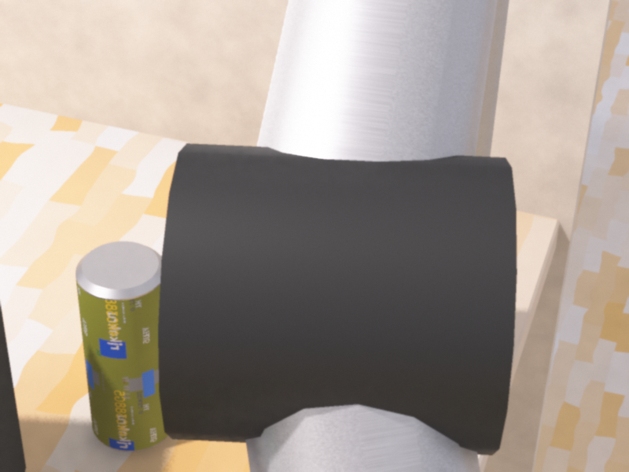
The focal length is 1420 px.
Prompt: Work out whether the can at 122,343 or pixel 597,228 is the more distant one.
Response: Pixel 597,228 is further.

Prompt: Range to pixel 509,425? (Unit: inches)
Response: The depth is 48.9 in.

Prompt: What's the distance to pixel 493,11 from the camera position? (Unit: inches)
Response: Roughly 16.7 in.

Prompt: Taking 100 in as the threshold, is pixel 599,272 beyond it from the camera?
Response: No

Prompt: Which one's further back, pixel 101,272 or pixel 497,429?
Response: Pixel 101,272 is farther.

